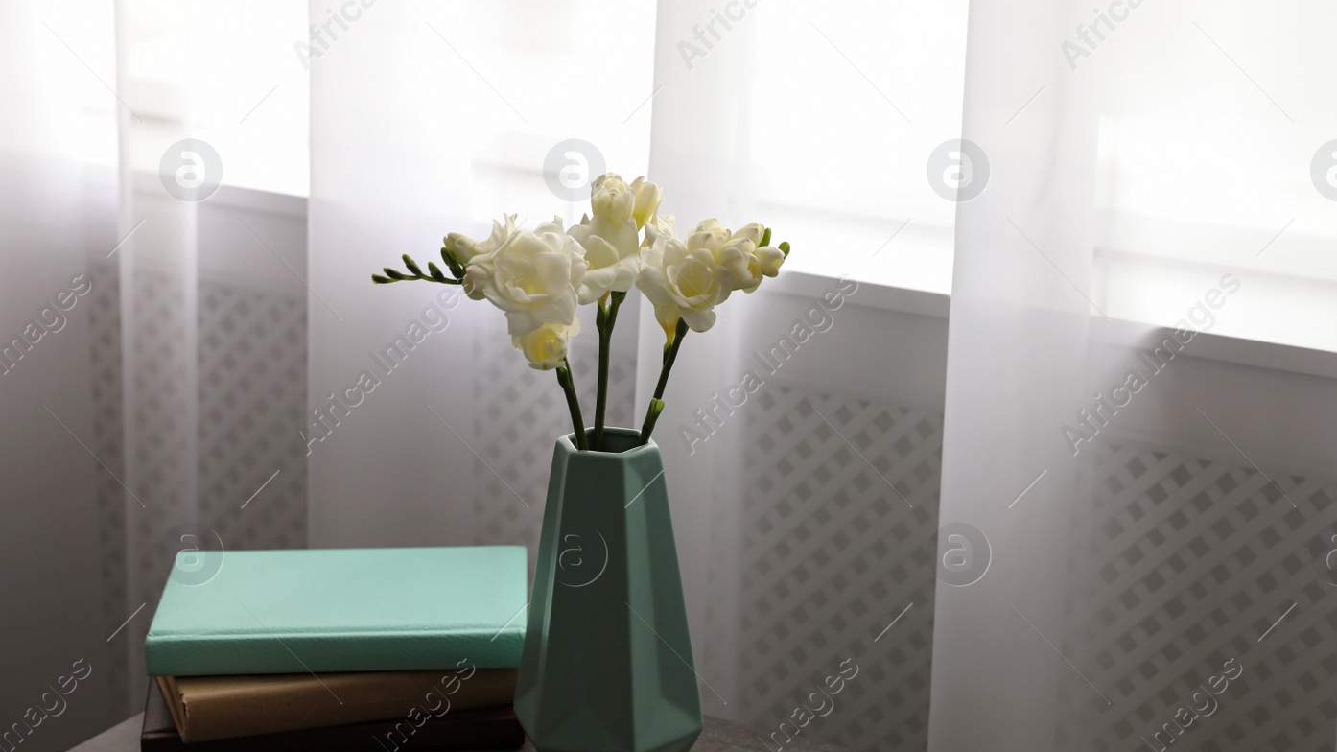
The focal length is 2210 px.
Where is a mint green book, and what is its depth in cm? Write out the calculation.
Location: (341, 610)
Edge pixels: (151, 625), (526, 600)
Apparent size = sqrt((526 - 151)^2 + (625 - 600)^2) = 376 px
True size: about 20.8 cm
Distance = focal length * true size / apparent size = 2210 * 20.8 / 376 = 122.3 cm
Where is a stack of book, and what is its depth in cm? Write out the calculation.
Location: (334, 654)
Edge pixels: (150, 672), (524, 633)
Apparent size = sqrt((524 - 150)^2 + (672 - 633)^2) = 376 px
True size: about 20.4 cm
Distance = focal length * true size / apparent size = 2210 * 20.4 / 376 = 119.9 cm
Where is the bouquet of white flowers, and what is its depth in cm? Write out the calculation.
Location: (603, 280)
Edge pixels: (376, 283), (782, 261)
Apparent size = sqrt((782 - 376)^2 + (283 - 261)^2) = 407 px
True size: about 20.9 cm
Distance = focal length * true size / apparent size = 2210 * 20.9 / 407 = 113.5 cm
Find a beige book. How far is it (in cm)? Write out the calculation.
Location: (322, 697)
Edge pixels: (169, 706), (516, 688)
Apparent size = sqrt((516 - 169)^2 + (706 - 688)^2) = 347 px
True size: about 18.6 cm
Distance = focal length * true size / apparent size = 2210 * 18.6 / 347 = 118.5 cm
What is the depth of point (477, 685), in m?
1.208
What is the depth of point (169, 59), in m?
1.700
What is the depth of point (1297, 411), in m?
1.388
